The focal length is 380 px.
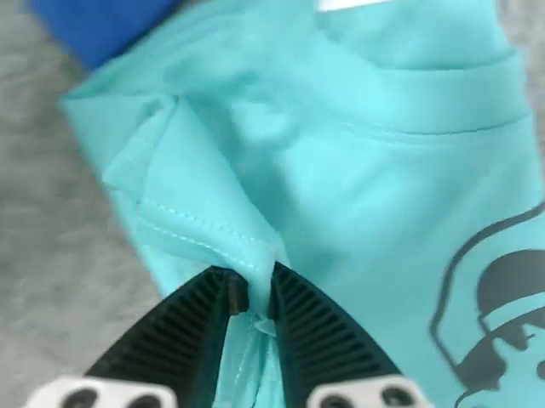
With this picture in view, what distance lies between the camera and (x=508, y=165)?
138mm

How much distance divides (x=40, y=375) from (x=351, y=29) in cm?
18.1

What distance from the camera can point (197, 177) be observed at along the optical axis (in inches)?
4.77

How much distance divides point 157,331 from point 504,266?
0.131 meters

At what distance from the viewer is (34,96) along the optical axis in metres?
0.128

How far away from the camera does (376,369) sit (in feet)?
0.274

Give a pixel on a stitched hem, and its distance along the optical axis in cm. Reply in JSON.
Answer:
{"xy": [199, 221], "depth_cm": 12.2}

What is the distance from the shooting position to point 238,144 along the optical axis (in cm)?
13.2

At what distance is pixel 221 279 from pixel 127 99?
0.063 m

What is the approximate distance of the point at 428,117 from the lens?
131mm

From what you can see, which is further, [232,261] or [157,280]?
[157,280]

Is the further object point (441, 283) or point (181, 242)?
point (441, 283)

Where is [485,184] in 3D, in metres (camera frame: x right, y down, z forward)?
(0.074, -0.007, 0.140)

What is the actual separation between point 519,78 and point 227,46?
99 millimetres

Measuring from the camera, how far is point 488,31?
125 mm

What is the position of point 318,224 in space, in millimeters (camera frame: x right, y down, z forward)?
(14, 8, 142)

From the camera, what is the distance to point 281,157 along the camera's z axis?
134mm
